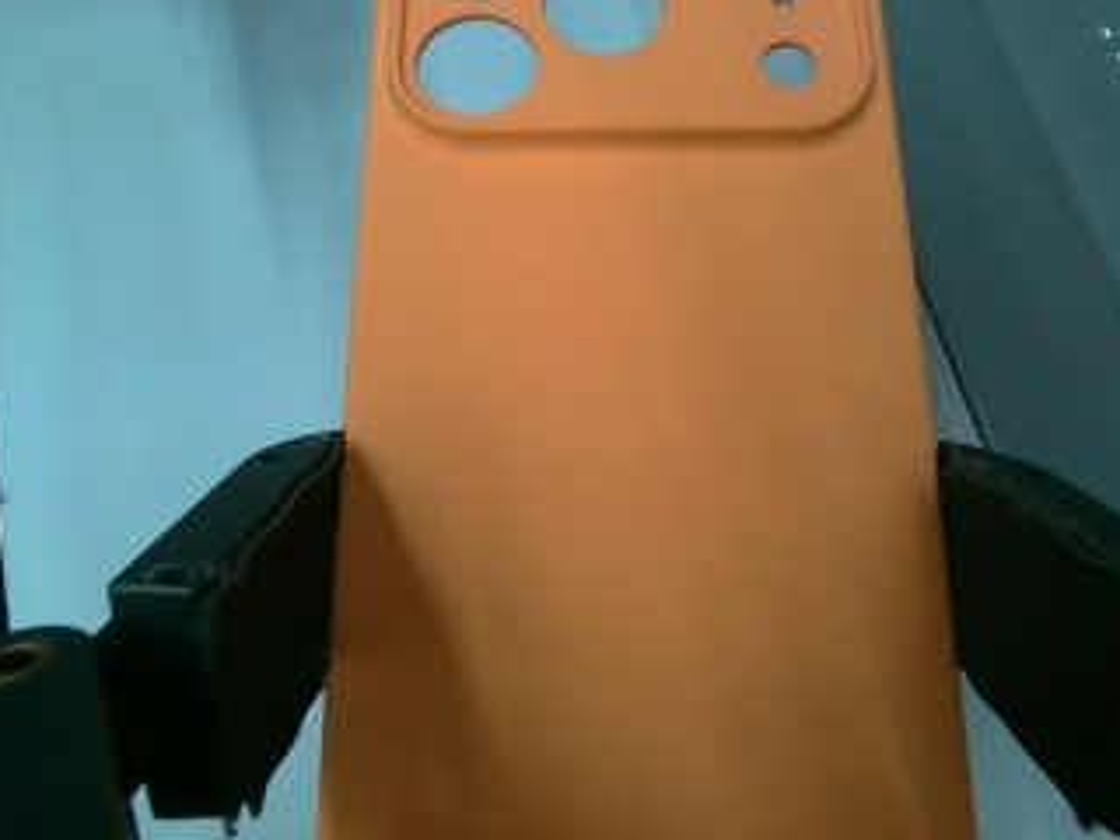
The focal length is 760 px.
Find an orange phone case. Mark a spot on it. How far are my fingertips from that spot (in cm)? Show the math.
Where the fingertips would meet: pixel (618, 478), depth ≈ 11.2 cm
Orange phone case: pixel (645, 659), depth ≈ 7.8 cm
Ahead = object depth − fingertip depth = 7.8 − 11.2 = -3.4 cm
Right of the fingertips ≈ 0.0 cm
Down from the fingertips ≈ 1.6 cm
Straight-line distance = √(ahead² + right² + down²) = √((-3.4)² + 0.0² + 1.6²) = 3.8 cm
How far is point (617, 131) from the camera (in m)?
0.087
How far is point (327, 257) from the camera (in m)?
0.183
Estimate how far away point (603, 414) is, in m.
0.083
